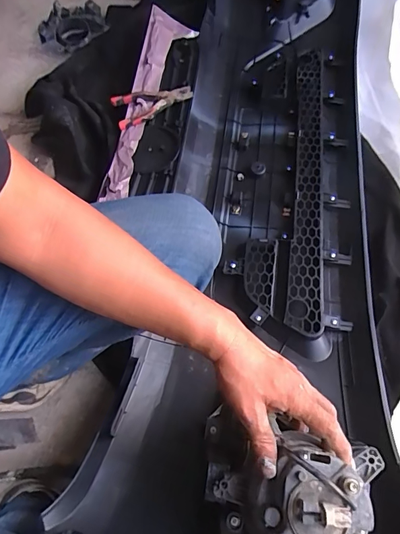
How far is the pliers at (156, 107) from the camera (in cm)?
96.2
